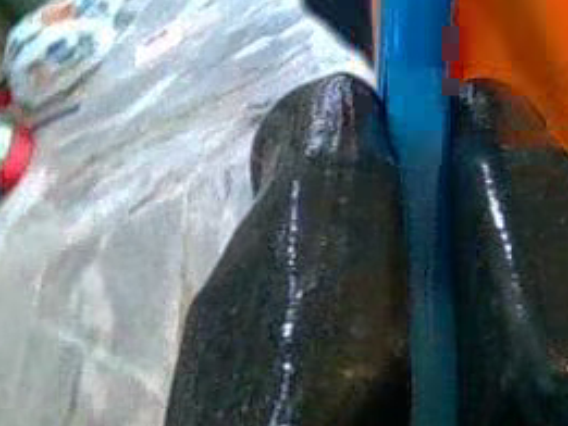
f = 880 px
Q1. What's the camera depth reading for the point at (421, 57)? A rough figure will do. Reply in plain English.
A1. Looks like 92 mm.

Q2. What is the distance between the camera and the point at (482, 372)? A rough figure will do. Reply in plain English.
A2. About 67 mm.

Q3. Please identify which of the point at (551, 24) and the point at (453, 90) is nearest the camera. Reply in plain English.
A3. the point at (453, 90)

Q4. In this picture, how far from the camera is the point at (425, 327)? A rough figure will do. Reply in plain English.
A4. 77 mm or so.

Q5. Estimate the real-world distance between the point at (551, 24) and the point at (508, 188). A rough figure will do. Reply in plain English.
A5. Around 56 mm.

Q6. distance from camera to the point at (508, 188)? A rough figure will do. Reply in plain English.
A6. 73 mm or so.

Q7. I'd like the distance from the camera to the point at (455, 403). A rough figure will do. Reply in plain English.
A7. I'd estimate 74 mm.

